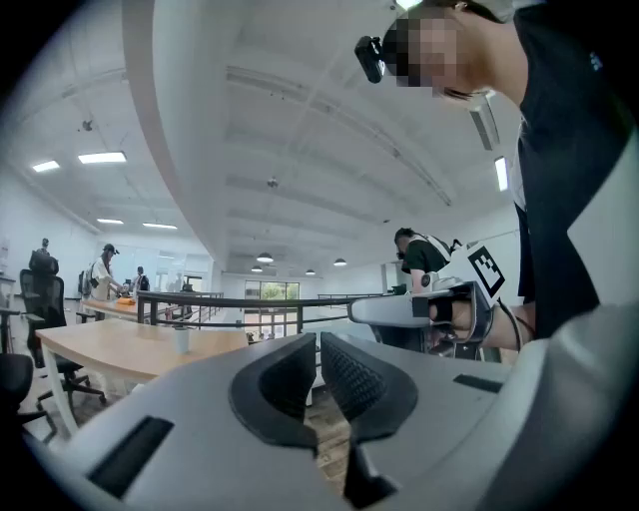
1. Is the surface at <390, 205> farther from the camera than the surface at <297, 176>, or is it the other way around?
surface at <390, 205>
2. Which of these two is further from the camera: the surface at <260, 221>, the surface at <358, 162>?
surface at <260, 221>
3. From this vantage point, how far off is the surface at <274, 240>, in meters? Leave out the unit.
6.13
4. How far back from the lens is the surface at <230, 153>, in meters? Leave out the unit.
2.41
